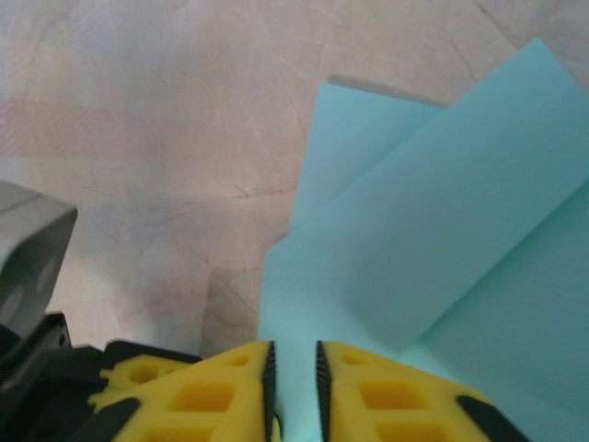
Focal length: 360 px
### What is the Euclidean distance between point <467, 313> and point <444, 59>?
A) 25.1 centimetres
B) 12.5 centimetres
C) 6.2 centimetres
C) 6.2 centimetres

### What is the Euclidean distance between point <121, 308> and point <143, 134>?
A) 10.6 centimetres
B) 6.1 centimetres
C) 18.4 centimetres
A) 10.6 centimetres

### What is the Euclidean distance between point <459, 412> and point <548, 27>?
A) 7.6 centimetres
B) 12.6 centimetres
A) 7.6 centimetres

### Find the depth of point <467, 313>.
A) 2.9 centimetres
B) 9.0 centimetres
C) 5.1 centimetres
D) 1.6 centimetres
B) 9.0 centimetres

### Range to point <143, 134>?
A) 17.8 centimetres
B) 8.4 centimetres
A) 17.8 centimetres

